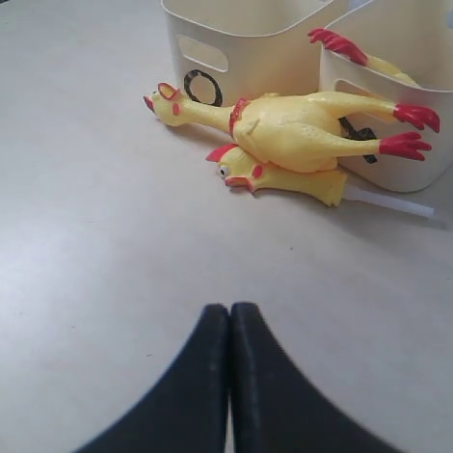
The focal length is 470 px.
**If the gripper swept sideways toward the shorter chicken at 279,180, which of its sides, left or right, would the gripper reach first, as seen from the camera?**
Left

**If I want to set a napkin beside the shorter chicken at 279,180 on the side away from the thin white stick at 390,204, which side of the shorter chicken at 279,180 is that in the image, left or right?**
Left

